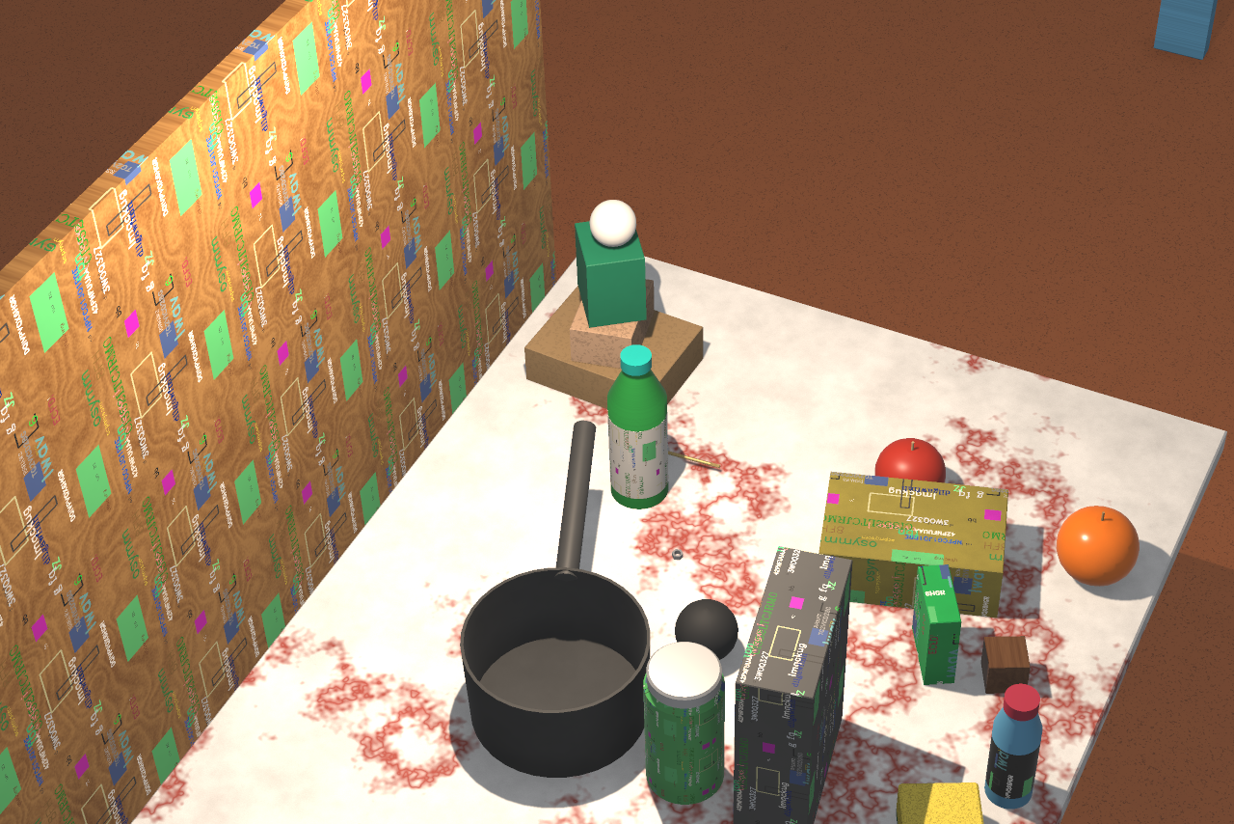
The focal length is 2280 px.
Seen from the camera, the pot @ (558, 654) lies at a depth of 7.0ft.
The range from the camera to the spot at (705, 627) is 6.9ft.
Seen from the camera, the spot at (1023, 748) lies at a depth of 6.4ft.
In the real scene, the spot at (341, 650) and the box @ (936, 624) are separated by 1.8ft, point to point.
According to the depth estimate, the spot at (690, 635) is 6.9ft from the camera.
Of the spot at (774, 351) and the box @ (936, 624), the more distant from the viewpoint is the spot at (774, 351).
